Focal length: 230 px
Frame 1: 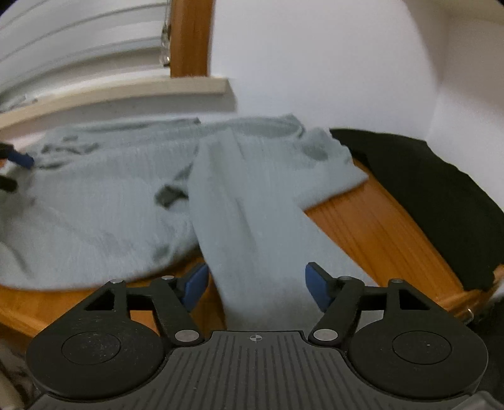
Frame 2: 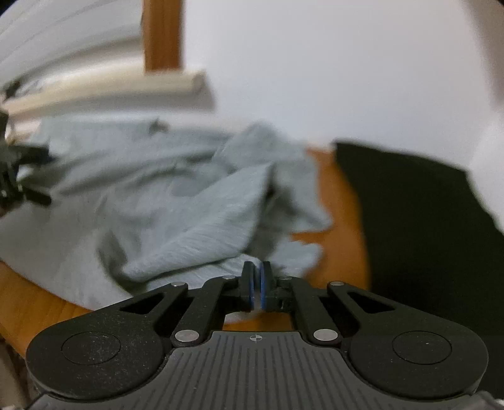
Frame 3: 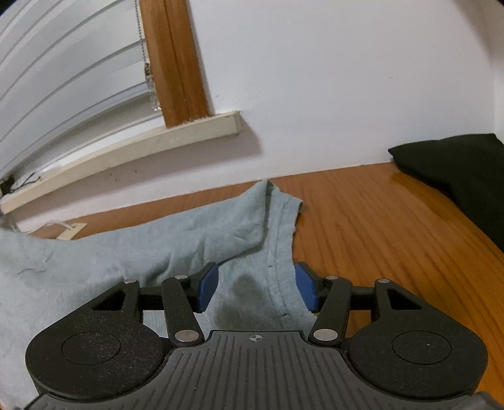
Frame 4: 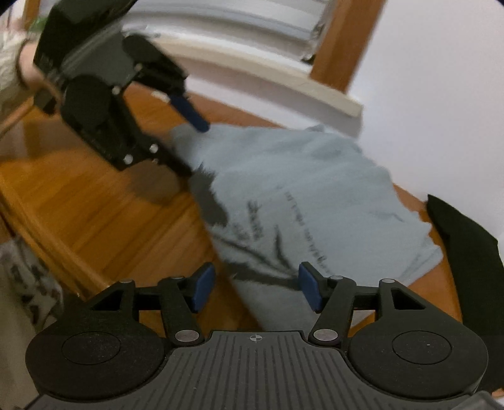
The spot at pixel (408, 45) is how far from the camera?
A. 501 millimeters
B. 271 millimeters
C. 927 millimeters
B
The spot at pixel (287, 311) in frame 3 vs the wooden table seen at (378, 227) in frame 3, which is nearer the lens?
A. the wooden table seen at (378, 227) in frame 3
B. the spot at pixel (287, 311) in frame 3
B
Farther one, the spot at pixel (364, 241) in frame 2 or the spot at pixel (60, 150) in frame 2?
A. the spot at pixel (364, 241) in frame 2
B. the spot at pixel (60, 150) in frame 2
B
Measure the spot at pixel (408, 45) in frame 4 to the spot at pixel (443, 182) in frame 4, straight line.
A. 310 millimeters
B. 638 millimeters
A
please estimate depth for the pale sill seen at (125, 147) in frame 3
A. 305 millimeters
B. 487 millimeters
A
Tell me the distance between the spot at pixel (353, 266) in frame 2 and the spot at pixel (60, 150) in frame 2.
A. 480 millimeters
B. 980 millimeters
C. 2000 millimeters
A
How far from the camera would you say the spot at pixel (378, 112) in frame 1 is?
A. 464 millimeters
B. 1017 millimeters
A
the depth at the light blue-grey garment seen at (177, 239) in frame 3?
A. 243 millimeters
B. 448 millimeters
A
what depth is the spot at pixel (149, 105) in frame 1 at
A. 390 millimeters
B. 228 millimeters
A
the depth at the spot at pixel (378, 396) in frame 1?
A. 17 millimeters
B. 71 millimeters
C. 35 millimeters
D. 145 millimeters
C
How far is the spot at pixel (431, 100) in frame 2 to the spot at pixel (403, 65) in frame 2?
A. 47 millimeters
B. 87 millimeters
B
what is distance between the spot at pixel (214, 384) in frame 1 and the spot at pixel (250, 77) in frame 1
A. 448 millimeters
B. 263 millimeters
A
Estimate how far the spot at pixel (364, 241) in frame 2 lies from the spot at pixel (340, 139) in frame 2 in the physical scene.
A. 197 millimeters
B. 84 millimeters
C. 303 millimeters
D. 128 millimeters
A
